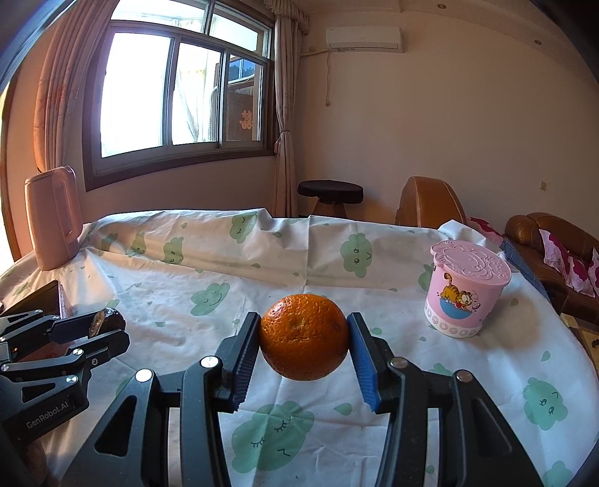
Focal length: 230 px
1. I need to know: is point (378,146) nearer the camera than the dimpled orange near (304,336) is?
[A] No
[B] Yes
A
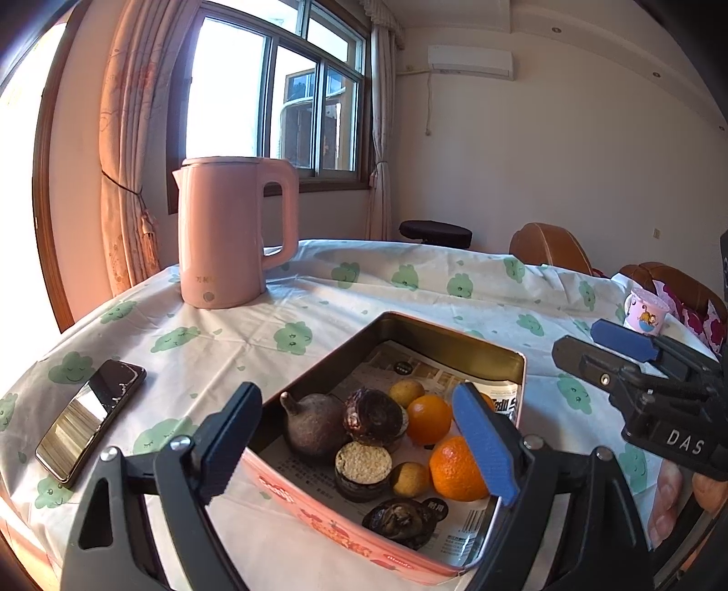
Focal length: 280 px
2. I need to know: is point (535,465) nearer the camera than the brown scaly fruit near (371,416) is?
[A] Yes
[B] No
A
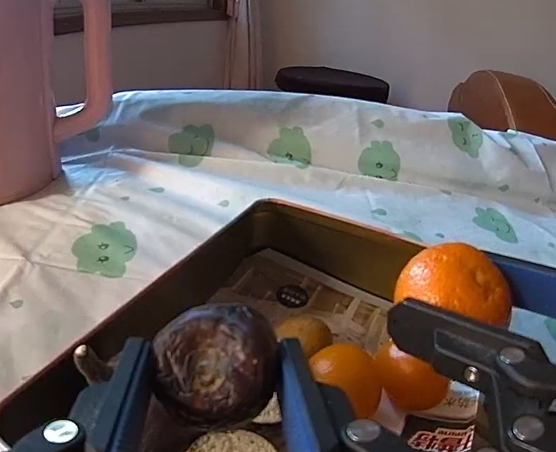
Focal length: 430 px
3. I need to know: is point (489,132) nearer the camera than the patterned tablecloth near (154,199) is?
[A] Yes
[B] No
B
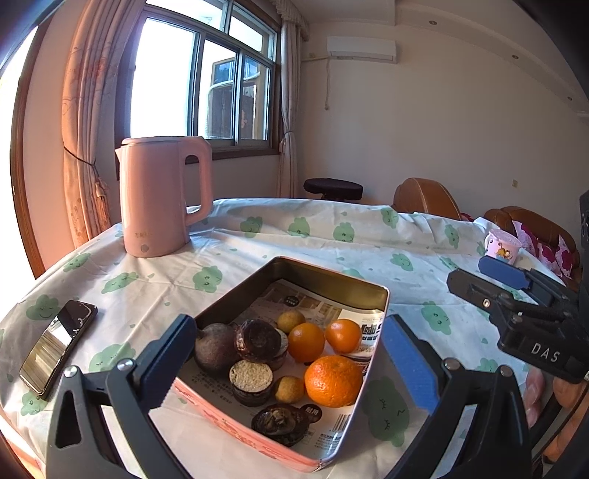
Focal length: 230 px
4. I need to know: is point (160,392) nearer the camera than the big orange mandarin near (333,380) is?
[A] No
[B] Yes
B
